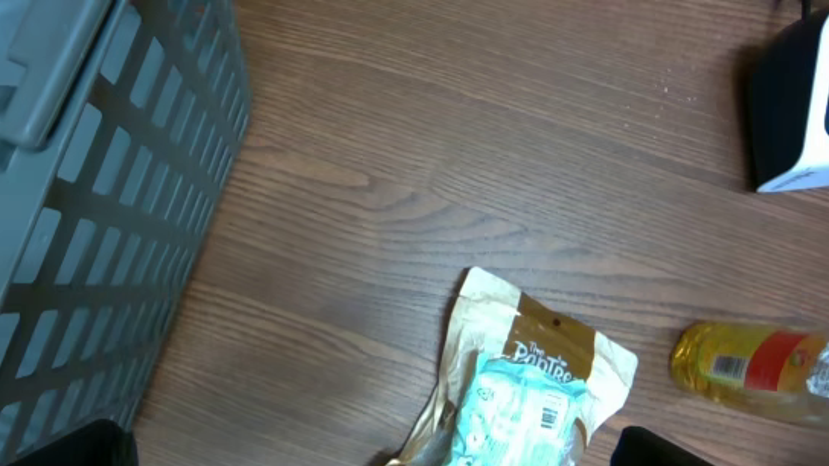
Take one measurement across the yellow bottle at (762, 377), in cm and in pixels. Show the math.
True size ≈ 5.9 cm
Opposite edges: (758, 413), (769, 327)
Size in the image = √((769 − 758)² + (413 − 327)²) = 87 px
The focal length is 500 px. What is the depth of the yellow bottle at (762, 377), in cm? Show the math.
Depth = focal length × true size ÷ size in the image = 500 × 5.9 ÷ 87 = 33.9 cm
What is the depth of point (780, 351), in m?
0.309
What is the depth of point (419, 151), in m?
0.402
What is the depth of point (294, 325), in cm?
39.3
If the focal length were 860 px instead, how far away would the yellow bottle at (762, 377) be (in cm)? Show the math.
Depth = focal length × true size ÷ size in the image = 860 × 5.9 ÷ 87 = 58.3 cm
